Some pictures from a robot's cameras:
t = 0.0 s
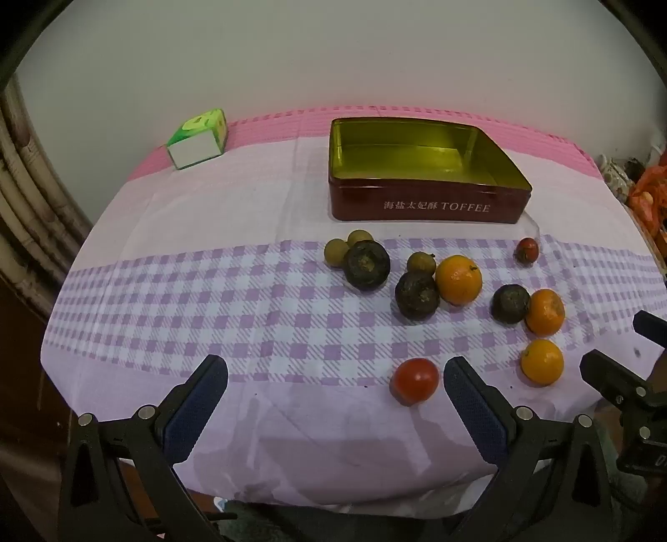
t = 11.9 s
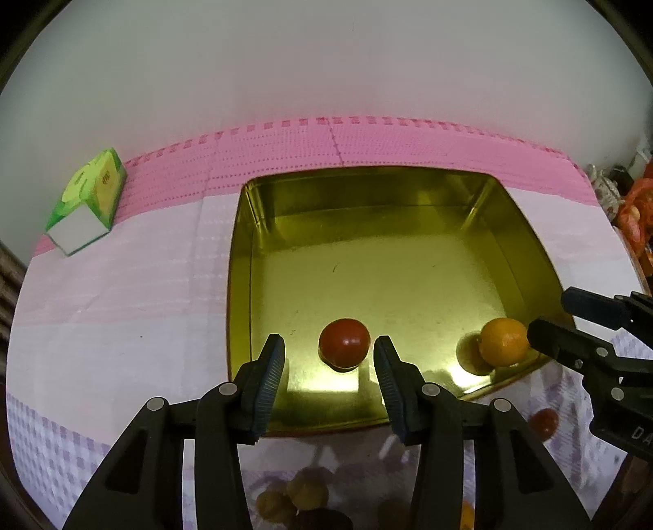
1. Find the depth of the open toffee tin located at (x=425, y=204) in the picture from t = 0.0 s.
~24.1 centimeters.
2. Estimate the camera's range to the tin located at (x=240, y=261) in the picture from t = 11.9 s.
~15.8 centimeters.
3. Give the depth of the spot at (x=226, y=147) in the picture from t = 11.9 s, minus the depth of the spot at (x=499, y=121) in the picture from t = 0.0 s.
-14.6 centimeters.
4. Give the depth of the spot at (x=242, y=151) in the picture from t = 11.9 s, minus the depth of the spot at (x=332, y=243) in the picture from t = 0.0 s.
6.0 centimeters.
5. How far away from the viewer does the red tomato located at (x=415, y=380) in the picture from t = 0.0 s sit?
~15.0 centimeters.
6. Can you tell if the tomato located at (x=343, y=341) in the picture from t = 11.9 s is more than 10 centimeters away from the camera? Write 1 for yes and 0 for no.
1
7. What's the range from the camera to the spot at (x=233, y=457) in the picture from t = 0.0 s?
~14.4 centimeters.
